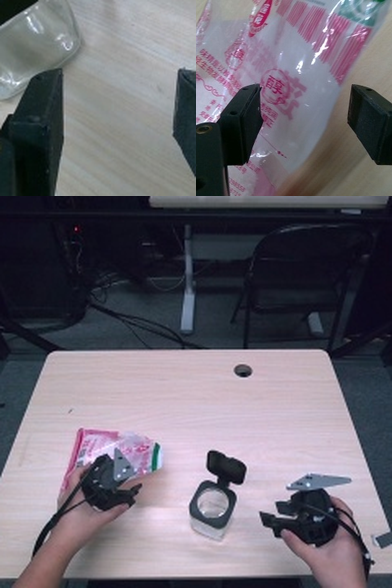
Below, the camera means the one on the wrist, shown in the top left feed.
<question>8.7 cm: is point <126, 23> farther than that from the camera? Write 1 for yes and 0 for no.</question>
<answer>1</answer>
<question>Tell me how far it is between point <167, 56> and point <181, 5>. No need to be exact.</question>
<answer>around 4 cm</answer>
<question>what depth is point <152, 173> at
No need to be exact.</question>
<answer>around 18 cm</answer>
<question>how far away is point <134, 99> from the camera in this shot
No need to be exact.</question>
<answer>around 19 cm</answer>
